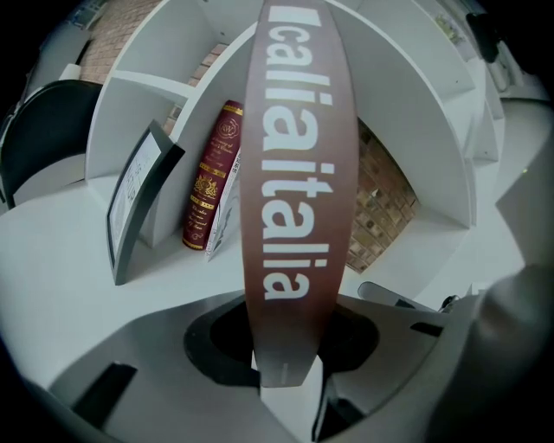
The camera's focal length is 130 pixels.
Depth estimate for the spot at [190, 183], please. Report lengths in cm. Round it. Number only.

21

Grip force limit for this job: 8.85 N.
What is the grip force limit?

8.85 N

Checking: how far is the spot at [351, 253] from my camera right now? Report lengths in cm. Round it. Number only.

57

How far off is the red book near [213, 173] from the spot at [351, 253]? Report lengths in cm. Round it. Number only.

63

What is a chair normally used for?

It is used for sitting on.

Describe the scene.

A wide-angle view shows a gripper holding a reddish-brown item with white lettering in front of white shelves. A dark red book with gold markings and a dark-framed item stand behind it on a white surface. Patches of brick pattern show behind the shelves, and a black chair is at the left.

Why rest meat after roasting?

Resting helps the meat keep its juices when it is cut.

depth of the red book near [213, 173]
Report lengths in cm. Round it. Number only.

19

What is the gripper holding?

A reddish-brown item labelled "caliaitalia"

